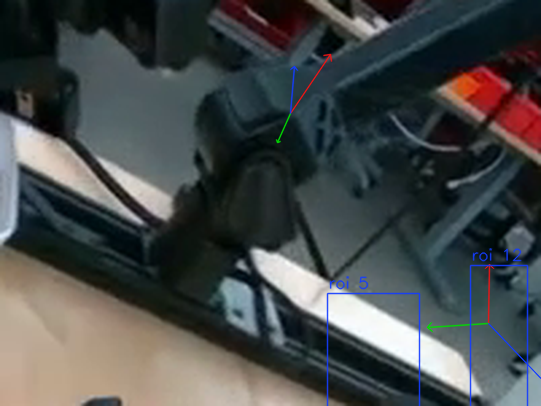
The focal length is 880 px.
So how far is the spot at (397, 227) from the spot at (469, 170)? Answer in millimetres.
412 millimetres
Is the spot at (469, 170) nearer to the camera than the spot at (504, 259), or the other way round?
The spot at (469, 170)
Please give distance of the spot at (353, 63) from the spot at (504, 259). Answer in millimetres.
4121 millimetres
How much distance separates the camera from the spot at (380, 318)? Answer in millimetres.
812 millimetres
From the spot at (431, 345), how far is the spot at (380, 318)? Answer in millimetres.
62 millimetres
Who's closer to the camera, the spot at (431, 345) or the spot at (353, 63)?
The spot at (353, 63)
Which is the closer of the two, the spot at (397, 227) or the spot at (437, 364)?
The spot at (437, 364)
